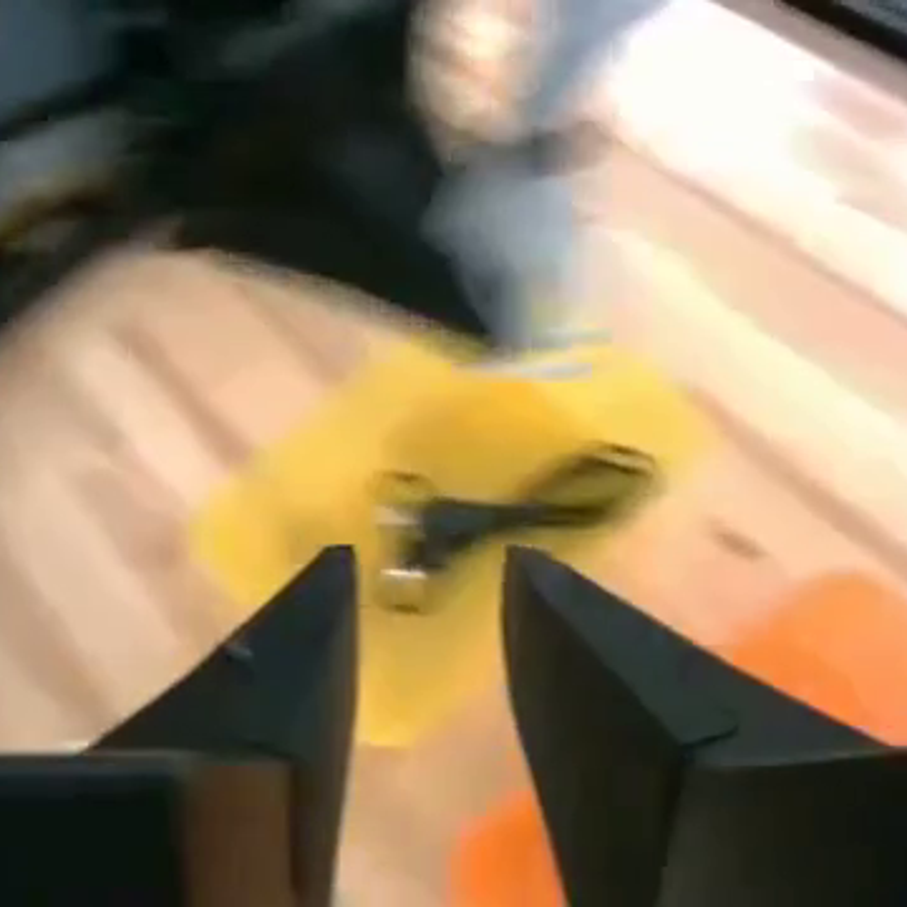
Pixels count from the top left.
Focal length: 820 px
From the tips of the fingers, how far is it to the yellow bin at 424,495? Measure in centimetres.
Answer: That's about 29.4 cm.
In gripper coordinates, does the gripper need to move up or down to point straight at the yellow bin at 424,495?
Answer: You'd move down.
